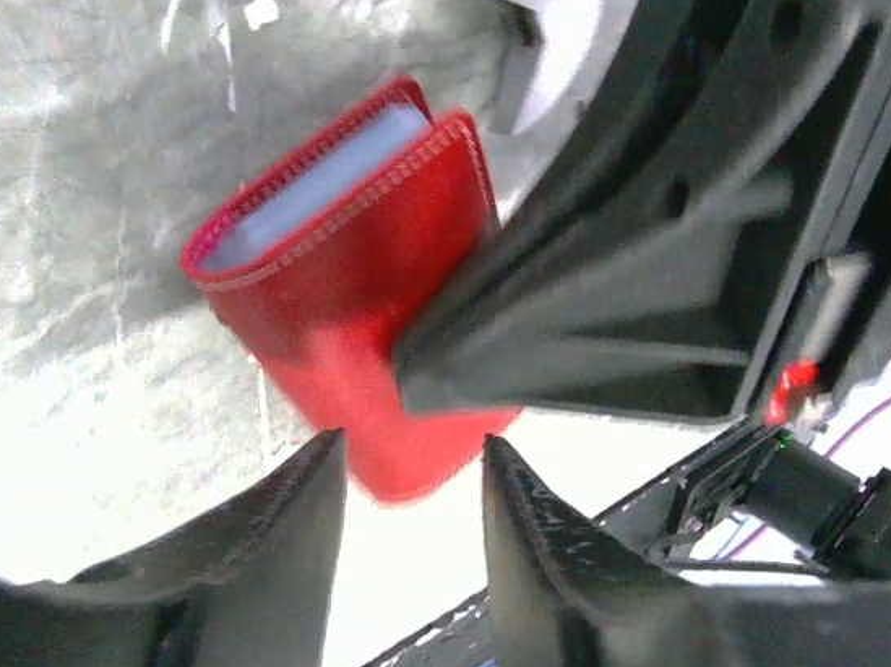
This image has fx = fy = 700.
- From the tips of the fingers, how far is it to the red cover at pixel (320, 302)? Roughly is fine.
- I'd put it at 0.04 m.
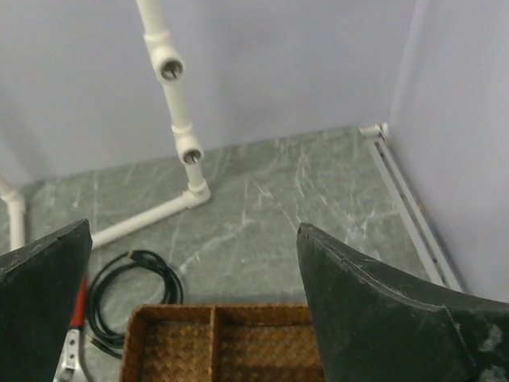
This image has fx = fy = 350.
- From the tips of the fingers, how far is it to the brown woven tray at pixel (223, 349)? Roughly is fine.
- I'd put it at 0.40 m.
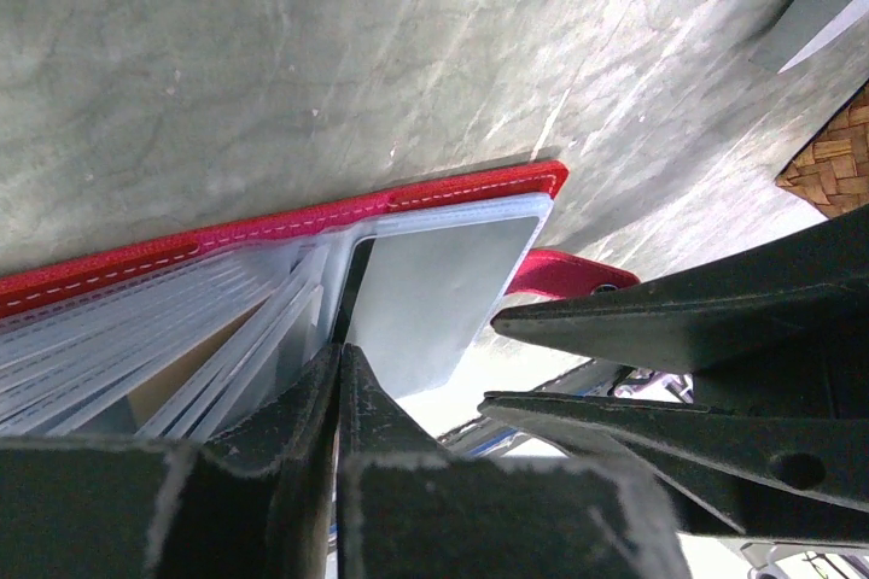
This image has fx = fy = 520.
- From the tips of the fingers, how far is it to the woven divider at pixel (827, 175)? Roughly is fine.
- I'd put it at 0.27 m.
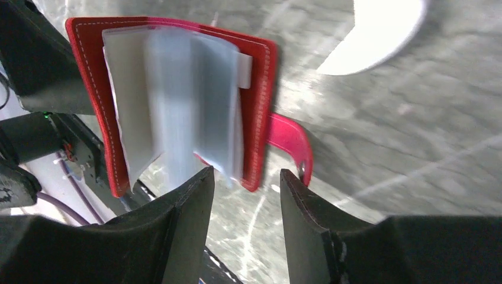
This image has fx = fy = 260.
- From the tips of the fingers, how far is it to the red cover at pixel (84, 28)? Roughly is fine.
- I'd put it at 0.11 m.
